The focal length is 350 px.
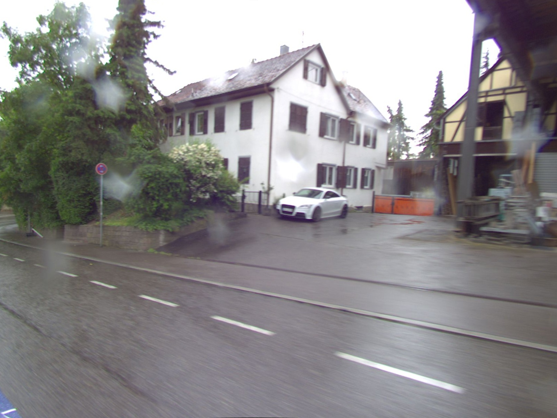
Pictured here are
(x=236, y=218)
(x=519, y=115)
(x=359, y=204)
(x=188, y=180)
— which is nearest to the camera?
(x=188, y=180)

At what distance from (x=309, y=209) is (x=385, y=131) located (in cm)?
1299

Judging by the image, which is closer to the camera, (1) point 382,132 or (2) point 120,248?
(2) point 120,248

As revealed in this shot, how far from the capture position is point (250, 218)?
14.3 metres

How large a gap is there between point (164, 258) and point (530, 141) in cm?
1862

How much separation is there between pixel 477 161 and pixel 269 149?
1970 cm

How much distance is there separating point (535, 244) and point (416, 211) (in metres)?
13.1

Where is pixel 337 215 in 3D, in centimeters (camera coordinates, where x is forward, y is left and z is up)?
(1644, -274, -30)

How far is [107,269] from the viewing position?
14.8 metres

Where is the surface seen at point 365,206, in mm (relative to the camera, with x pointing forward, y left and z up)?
(22841, -5546, 197)

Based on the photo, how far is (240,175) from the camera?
56.5 ft

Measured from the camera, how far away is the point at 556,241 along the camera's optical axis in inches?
373

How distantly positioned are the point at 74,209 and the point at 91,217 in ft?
2.51

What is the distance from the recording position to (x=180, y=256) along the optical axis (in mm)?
9944

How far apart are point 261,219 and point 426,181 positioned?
2029cm

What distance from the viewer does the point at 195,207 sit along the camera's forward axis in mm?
12973

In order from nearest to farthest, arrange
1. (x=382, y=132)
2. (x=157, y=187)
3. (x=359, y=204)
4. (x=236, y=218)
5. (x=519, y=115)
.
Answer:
(x=157, y=187) < (x=236, y=218) < (x=519, y=115) < (x=359, y=204) < (x=382, y=132)

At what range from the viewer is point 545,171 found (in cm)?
1809

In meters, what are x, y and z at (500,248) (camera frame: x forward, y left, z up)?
(8.80, -5.35, -0.93)

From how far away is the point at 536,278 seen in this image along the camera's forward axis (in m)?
6.18

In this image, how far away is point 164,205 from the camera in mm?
11397

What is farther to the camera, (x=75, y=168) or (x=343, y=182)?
(x=343, y=182)

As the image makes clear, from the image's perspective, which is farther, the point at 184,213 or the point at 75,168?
the point at 75,168
